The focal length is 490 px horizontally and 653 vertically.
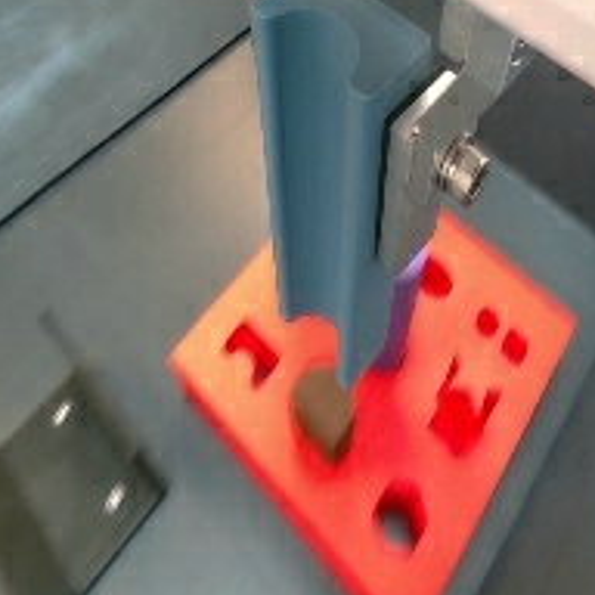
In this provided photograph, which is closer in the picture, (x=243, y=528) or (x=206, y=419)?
(x=243, y=528)

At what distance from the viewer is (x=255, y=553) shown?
14.45 inches

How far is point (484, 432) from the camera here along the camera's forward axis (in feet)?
1.125

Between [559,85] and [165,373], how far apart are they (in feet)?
1.366

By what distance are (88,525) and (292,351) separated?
18.1 centimetres

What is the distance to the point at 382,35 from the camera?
0.345 feet

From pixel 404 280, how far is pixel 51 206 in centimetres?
39.8

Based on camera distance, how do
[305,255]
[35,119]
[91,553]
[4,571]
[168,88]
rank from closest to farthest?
[305,255], [4,571], [91,553], [35,119], [168,88]

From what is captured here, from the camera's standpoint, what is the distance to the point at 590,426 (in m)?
0.371

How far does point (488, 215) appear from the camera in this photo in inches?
19.10

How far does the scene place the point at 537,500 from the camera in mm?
359

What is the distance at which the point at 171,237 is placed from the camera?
49.1cm

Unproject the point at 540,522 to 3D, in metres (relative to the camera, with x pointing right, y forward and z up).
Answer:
(0.179, 0.346, -0.124)

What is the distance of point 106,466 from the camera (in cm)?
39.1

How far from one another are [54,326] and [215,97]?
289 millimetres

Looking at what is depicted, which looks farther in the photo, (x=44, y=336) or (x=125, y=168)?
(x=125, y=168)

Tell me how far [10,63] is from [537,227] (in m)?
0.550

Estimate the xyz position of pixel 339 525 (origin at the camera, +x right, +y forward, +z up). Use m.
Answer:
(0.028, 0.323, -0.113)

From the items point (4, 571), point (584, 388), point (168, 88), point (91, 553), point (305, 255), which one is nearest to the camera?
point (305, 255)

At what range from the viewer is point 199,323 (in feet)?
1.281

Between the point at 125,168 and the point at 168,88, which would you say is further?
the point at 168,88

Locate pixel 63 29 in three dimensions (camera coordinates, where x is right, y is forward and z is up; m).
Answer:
(-0.248, 0.520, 0.214)

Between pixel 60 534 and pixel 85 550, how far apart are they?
22 millimetres
